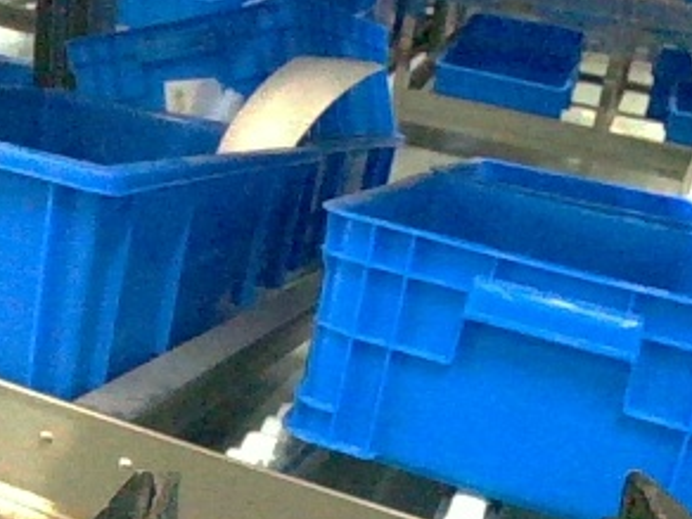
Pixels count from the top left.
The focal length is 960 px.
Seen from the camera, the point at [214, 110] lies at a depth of 114 cm.
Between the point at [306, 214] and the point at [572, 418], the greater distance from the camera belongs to the point at [306, 214].
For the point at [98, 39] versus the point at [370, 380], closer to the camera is the point at [370, 380].
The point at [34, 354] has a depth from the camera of 63 cm.
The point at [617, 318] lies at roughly 59 cm from the camera.
